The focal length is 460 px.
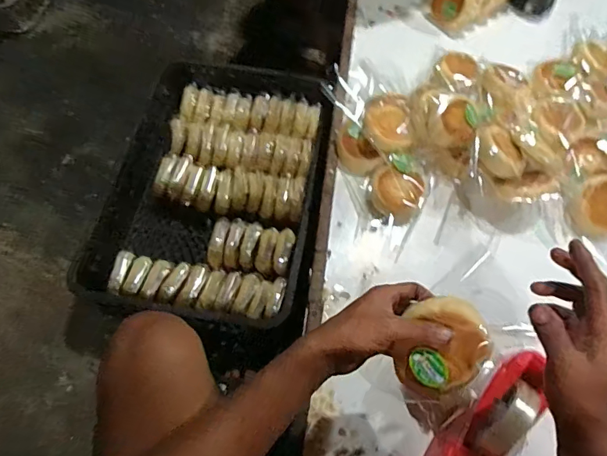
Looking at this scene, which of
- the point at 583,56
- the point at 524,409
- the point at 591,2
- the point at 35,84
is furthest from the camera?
the point at 35,84

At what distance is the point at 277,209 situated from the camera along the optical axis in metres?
0.978

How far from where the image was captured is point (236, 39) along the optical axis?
4.486 feet

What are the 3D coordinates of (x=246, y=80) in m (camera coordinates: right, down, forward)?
(-0.139, -0.360, 1.127)

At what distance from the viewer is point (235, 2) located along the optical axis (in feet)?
4.515

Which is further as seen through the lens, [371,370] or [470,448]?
[371,370]

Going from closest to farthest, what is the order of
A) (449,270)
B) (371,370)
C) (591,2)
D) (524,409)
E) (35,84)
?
(524,409) < (371,370) < (449,270) < (591,2) < (35,84)

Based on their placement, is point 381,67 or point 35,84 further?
point 35,84

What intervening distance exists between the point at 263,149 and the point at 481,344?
71.0 centimetres

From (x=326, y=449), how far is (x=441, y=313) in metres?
0.275

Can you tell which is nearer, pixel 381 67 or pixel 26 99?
pixel 381 67

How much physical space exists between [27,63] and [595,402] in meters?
1.477

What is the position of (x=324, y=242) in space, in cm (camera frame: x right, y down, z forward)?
(3.3, 2.2, 72.5)

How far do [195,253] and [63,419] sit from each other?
0.402 meters

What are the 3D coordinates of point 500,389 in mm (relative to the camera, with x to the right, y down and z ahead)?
(242, 198, 565)

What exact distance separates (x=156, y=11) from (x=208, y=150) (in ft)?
2.122

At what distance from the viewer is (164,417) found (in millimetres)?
447

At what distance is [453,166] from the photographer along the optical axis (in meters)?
0.777

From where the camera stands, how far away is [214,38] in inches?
53.11

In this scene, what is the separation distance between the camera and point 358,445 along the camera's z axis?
60.3 centimetres

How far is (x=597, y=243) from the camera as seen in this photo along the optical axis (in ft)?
2.440

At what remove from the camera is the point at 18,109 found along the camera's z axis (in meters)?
1.312

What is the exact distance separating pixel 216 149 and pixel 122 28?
23.82 inches
